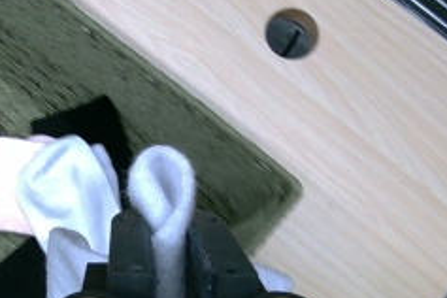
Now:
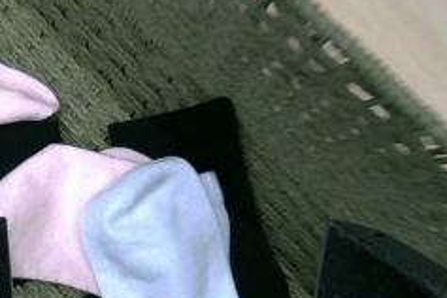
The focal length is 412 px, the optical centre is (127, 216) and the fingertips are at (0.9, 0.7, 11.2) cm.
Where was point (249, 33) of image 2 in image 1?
[94, 53]
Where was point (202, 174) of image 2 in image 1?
[92, 145]
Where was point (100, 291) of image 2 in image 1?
[33, 230]
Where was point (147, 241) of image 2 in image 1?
[58, 189]
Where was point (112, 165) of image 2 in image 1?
[33, 146]
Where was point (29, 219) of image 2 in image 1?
out of view
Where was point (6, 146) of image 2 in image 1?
out of view
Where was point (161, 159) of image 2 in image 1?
[62, 137]
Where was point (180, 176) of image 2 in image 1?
[76, 147]
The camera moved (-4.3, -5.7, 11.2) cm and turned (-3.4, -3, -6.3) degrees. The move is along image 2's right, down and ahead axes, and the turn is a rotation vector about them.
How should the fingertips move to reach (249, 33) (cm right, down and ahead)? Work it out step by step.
Same point in image 1: (94, 53)
Lens distortion: small
Without the rotation = (94, 53) rotated by (3.4, 3, 6.3) degrees = (135, 23)
Parallax in x = 135 - 249 = -114 px
Pixels from centre = 135 - 127 = 8 px
Depth = (focal length × move right - pixels from centre × move ahead) / parallax = (412 × (-4.3) - 8 × 11.2) / (-114) = (-1771.6 - 89.6) / (-114) = -1861.2 / (-114) = 16.3 cm
Right of the camera = (x - centre x) × depth / focal length = (249 - 127) × 16.3 / 412 = 4.8 cm
Down from the camera = (y - centre y) × depth / focal length = (33 - 216) × 16.3 / 412 = -7.2 cm
Offset = (right, down, depth) - fingertips = (4.8, -7.2, 16.3) - (0.9, 0.7, 11.2) = (3.9, -7.9, 5.1) cm
If I closed now, would that point be between the fingertips? no
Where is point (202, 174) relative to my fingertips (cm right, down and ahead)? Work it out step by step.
Same point in image 1: (92, 145)
Lens distortion: small
Without the rotation = (92, 145) rotated by (3.4, 3, 6.3) degrees = (123, 118)
Parallax in x = 123 - 202 = -79 px
Pixels from centre = 123 - 127 = -4 px
Depth = (focal length × move right - pixels from centre × move ahead) / parallax = (412 × (-4.3) - (-4) × 11.2) / (-79) = (-1771.6 - (-44.8)) / (-79) = -1726.8 / (-79) = 21.9 cm
Right of the camera = (x - centre x) × depth / focal length = (202 - 127) × 21.9 / 412 = 4.0 cm
Down from the camera = (y - centre y) × depth / focal length = (174 - 216) × 21.9 / 412 = -2.2 cm
Offset = (right, down, depth) - fingertips = (4.0, -2.2, 21.9) - (0.9, 0.7, 11.2) = (3.1, -2.9, 10.7) cm
If I closed now, would that point be between the fingertips? no
